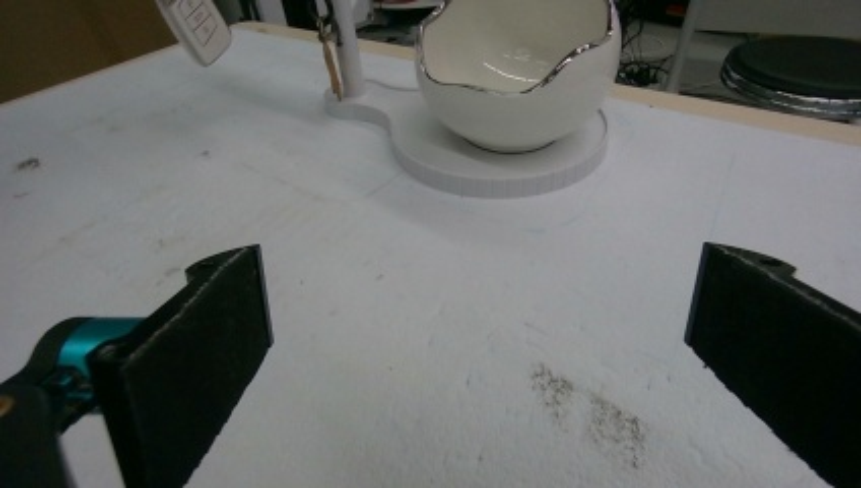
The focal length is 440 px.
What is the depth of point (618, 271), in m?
0.240
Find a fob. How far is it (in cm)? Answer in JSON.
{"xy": [210, 39], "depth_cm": 35.3}
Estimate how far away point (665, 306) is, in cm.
22.1
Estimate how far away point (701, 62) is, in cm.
189.7
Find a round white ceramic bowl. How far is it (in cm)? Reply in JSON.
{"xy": [514, 55], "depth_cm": 34.0}
